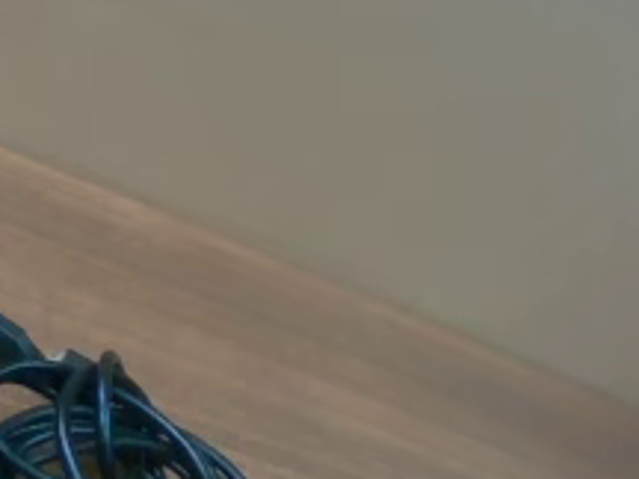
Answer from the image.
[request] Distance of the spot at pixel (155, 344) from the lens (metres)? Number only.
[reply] 0.483
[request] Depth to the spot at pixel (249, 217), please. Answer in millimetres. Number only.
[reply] 653
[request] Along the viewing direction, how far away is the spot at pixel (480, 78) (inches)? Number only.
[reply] 25.1
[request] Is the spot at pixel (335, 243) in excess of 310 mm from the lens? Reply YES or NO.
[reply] YES.
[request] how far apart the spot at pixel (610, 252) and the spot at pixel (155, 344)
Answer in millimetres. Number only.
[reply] 371
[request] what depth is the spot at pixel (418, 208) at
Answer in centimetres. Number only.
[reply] 67.4
